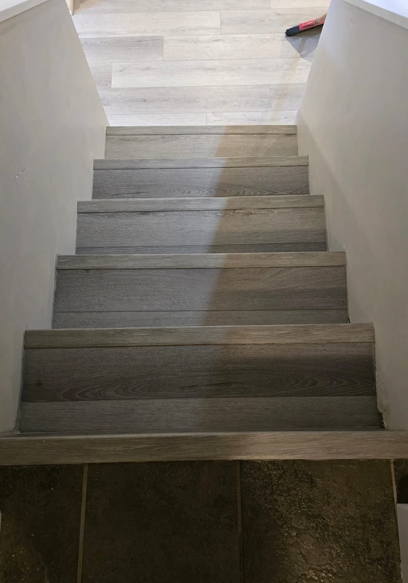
nearest pick (the stair nosing near column 196, row 335, the surface at column 84, row 297): The stair nosing near column 196, row 335
farther from lens, the surface at column 101, row 348 or the surface at column 273, row 276: The surface at column 273, row 276
camera depth of the stair step near column 198, row 379: 151 centimetres
the surface at column 90, row 352 camera range: 153 centimetres
